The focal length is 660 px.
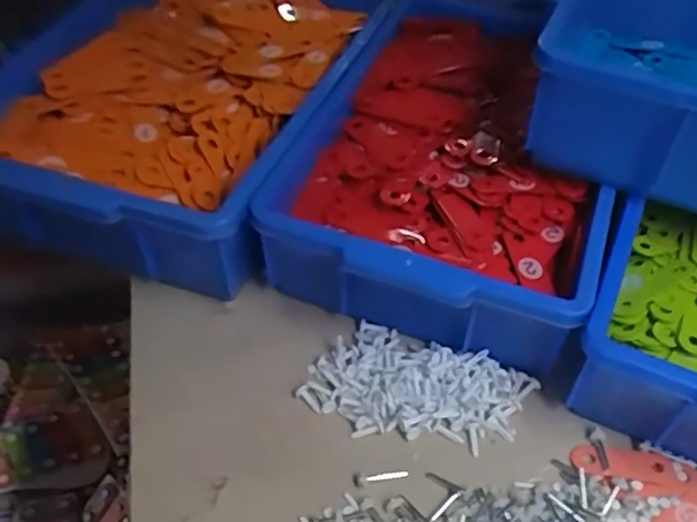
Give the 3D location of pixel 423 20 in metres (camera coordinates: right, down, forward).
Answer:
(0.072, -0.226, 0.632)

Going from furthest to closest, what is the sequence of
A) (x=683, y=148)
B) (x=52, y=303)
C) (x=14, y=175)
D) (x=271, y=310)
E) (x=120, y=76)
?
(x=52, y=303) > (x=120, y=76) > (x=271, y=310) > (x=14, y=175) > (x=683, y=148)

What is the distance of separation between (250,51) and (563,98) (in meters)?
0.285

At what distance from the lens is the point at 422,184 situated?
52.6 centimetres

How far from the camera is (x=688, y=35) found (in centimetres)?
59.1

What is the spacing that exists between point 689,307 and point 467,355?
0.171 m

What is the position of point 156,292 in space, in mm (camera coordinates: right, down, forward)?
(-146, 25, 525)

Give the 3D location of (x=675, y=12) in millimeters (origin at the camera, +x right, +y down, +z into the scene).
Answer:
(296, -225, 582)

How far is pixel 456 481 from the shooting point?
0.428m

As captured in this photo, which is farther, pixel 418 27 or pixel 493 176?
pixel 418 27

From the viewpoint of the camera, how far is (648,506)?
0.413 m

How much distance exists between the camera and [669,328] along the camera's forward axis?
1.527ft

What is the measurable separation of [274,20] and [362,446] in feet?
1.250

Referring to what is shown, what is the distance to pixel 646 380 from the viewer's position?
1.270 ft

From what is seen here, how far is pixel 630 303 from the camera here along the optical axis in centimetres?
47.7

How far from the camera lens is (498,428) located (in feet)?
1.488

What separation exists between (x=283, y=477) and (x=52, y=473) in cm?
59.3

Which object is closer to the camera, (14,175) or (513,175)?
(14,175)

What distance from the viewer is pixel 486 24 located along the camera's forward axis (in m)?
0.642

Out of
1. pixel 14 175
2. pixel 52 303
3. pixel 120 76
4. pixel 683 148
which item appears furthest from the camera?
pixel 52 303

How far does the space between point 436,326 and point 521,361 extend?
0.225ft

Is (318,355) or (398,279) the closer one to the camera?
(398,279)

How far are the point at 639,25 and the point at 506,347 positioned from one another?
1.131 ft
